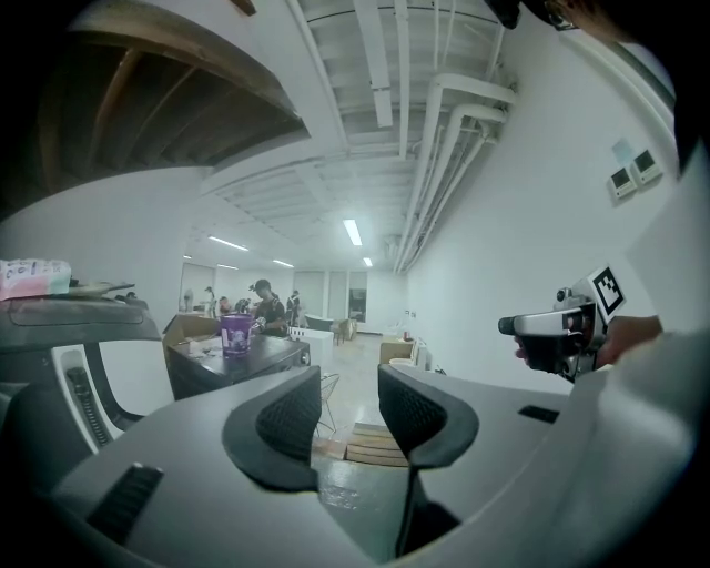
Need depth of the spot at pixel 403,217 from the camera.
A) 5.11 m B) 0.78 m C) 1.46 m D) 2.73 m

D

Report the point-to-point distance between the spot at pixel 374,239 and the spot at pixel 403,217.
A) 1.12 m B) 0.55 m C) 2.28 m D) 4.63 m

A

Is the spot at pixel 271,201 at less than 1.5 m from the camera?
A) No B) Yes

A

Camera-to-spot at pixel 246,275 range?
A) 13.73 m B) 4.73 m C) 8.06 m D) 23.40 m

B

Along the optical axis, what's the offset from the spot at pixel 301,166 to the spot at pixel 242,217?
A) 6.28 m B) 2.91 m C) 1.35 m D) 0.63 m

C

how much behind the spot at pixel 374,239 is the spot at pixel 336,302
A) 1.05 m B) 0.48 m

A

